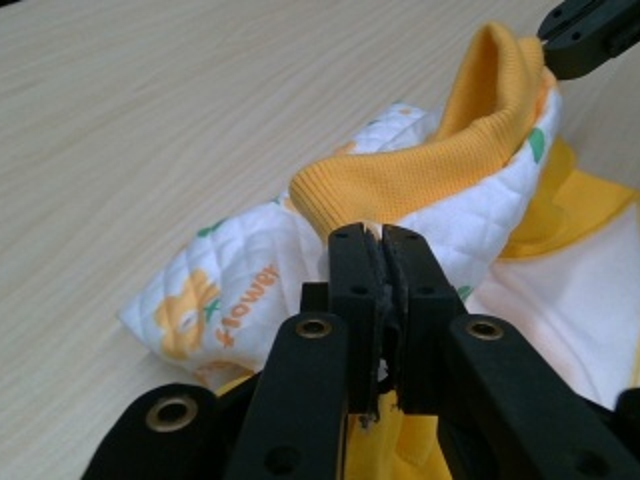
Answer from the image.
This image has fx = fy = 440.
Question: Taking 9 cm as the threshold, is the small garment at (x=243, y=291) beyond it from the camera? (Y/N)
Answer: Y

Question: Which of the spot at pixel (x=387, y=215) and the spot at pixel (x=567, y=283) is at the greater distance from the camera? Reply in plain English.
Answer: Of the spot at pixel (x=387, y=215) and the spot at pixel (x=567, y=283), the one sitting further away is the spot at pixel (x=567, y=283).

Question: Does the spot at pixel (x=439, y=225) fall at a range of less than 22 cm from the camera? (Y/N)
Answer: Y

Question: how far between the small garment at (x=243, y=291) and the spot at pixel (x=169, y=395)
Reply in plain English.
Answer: The small garment at (x=243, y=291) and the spot at pixel (x=169, y=395) sit about 6.9 cm from each other.

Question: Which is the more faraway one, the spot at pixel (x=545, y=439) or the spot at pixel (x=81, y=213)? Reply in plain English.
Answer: Checking the spot at pixel (x=545, y=439) against the spot at pixel (x=81, y=213), the farther from the camera turns out to be the spot at pixel (x=81, y=213).

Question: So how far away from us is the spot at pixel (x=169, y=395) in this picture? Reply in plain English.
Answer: In this image, the depth of the spot at pixel (x=169, y=395) is roughly 6.3 cm.

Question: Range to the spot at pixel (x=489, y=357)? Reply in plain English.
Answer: From where the picture was taken, the spot at pixel (x=489, y=357) is about 6.3 cm away.

